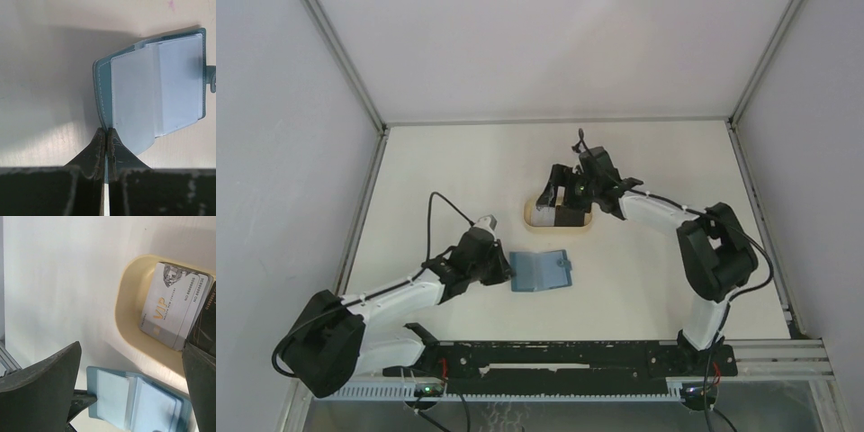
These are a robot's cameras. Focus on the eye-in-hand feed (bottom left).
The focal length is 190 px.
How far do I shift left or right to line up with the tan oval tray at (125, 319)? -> 0.7 cm to the left
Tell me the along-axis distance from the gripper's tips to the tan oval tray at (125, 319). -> 7.3 cm
